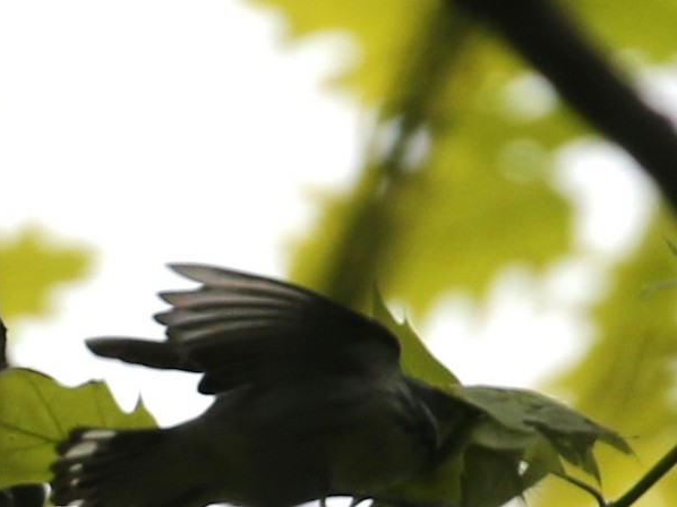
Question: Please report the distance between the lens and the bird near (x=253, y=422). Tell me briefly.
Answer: Somewhere near 27.9 inches.

